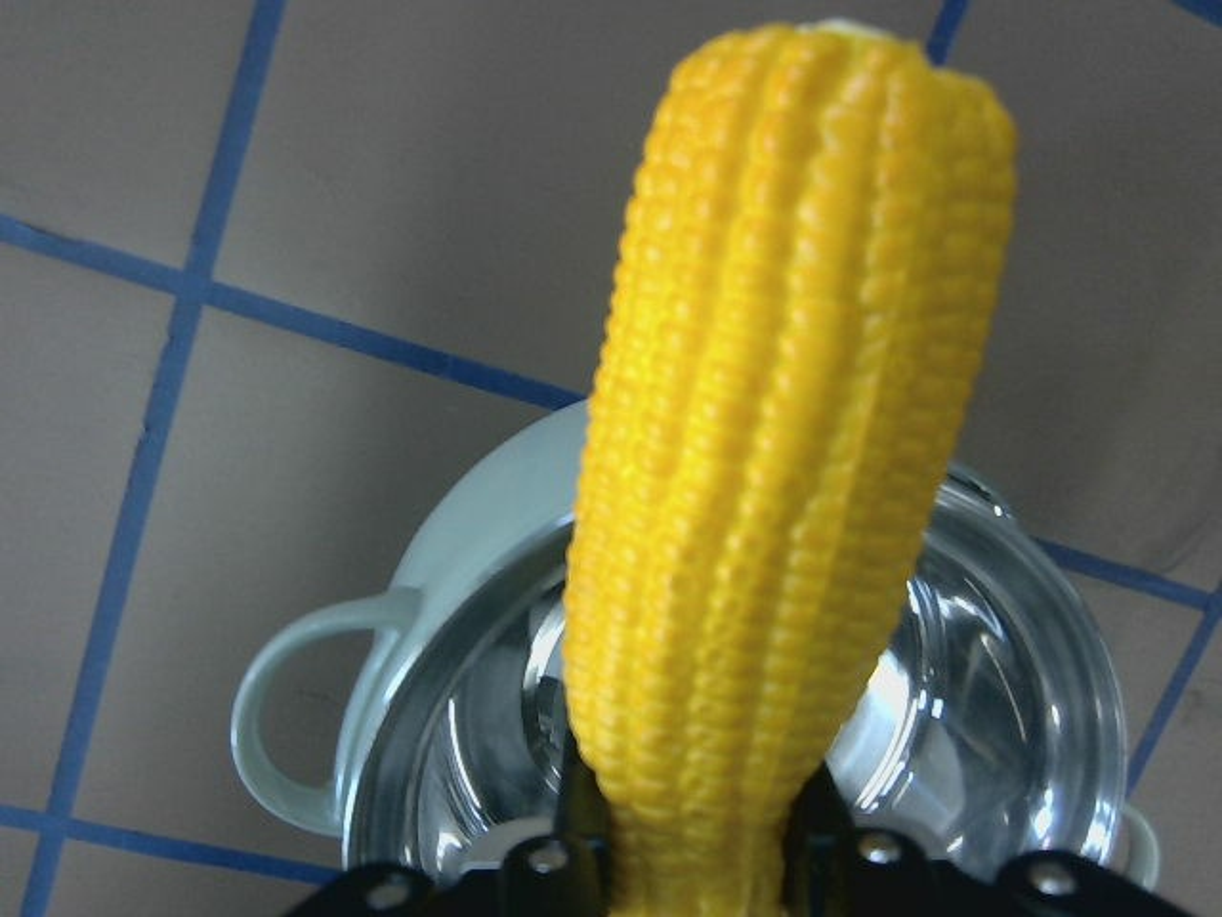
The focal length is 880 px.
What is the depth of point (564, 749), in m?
0.148
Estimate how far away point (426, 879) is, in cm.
11.1
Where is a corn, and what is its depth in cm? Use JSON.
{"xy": [812, 249], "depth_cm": 9.9}
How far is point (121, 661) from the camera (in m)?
0.362
